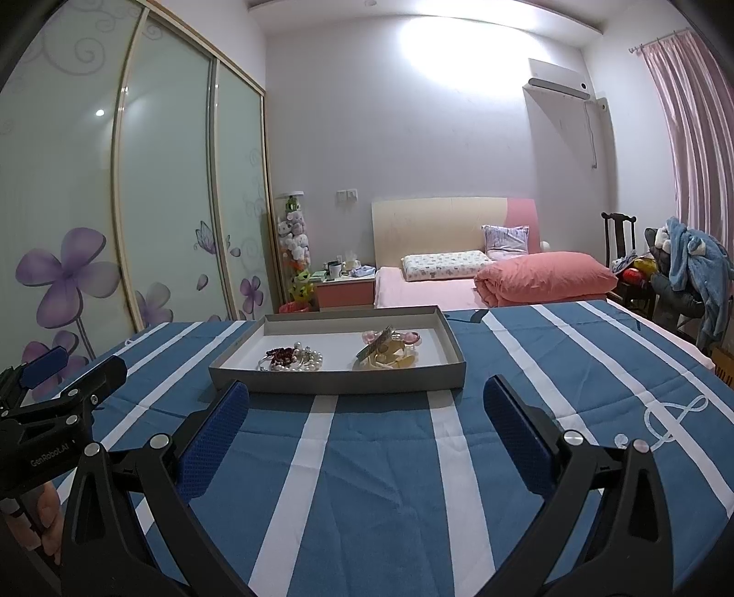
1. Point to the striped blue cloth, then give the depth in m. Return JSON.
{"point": [390, 482], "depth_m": 0.19}
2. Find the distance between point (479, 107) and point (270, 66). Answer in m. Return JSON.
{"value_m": 2.01}
